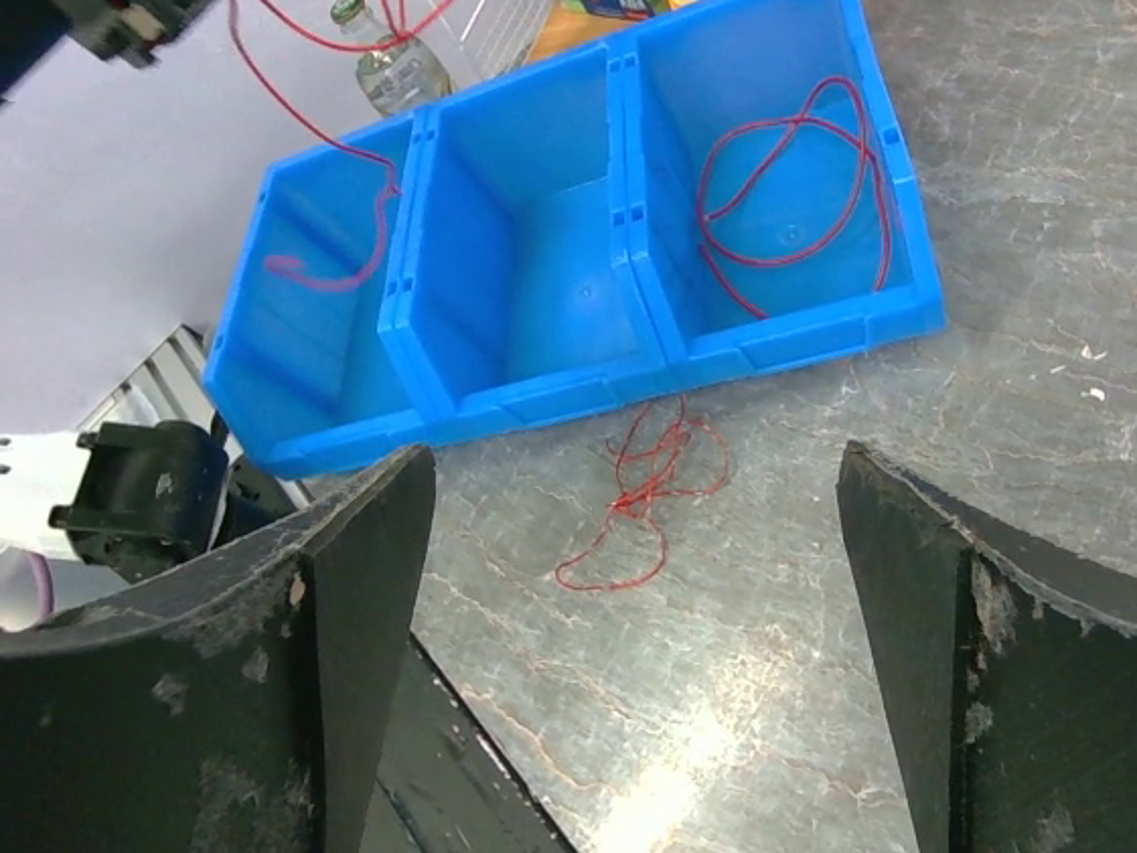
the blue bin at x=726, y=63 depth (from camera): 543 millimetres.
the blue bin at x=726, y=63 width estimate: 150 millimetres.
